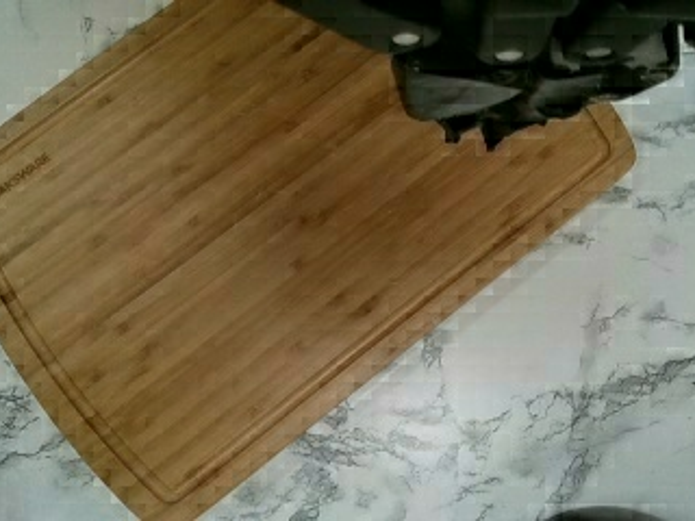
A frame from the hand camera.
> Depth to the cutting board @ 255,250, please. Tell me briefly.
About 44.5 centimetres.
> At what distance from the camera does the point at 537,189 appear? Tell me briefly.
44.5 centimetres or so.
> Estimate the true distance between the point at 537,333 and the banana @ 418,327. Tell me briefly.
I don't see the banana anywhere in the frame.
